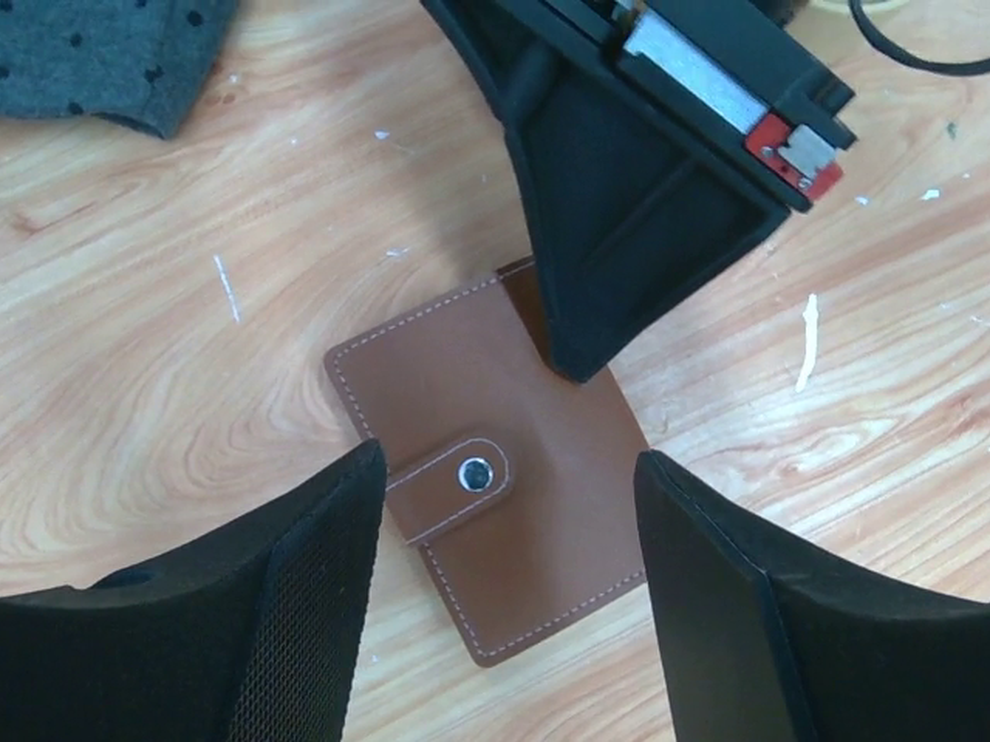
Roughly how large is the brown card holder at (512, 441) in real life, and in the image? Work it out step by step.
Real size ~ 10.4 cm
Opposite edges: (430, 301), (586, 614)
Size in the image = sqrt((586 - 430)**2 + (614 - 301)**2) = 350 px
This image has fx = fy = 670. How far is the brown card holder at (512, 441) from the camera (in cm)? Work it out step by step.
Distance = focal length * real size / size in the image = 670 * 10.4 / 350 = 19.9 cm
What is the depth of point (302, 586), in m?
0.09
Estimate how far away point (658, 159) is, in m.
0.15
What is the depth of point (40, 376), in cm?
20.8
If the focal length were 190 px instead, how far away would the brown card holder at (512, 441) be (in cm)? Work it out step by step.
Distance = focal length * real size / size in the image = 190 * 10.4 / 350 = 5.6 cm
